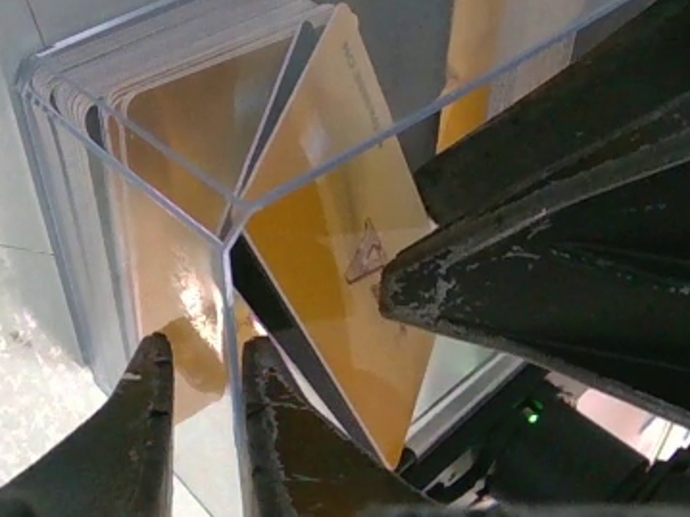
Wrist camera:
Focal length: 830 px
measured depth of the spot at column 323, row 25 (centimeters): 15
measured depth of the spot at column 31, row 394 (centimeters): 19
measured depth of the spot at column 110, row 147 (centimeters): 13
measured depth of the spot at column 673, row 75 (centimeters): 17
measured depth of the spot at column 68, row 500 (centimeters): 7
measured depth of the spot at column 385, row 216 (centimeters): 17
